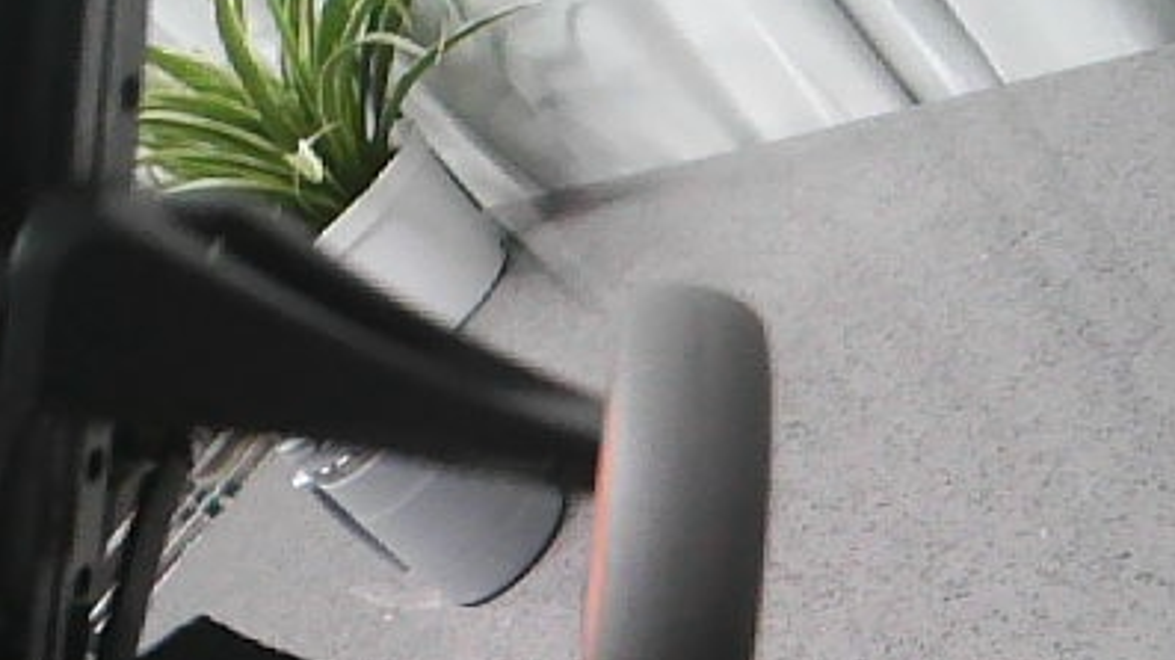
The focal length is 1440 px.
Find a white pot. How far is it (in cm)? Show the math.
Pixel: (409, 235)
Edges: (367, 190), (485, 294)
Size in pixels = √((485 - 367)² + (294 - 190)²) = 157 px
Actual size ≈ 12.3 cm
Depth = focal length · actual size / size in pixels = 1440 · 12.3 / 157 = 112.8 cm
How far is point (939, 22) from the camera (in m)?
0.80
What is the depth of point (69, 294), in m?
0.17
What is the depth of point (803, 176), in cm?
91.0
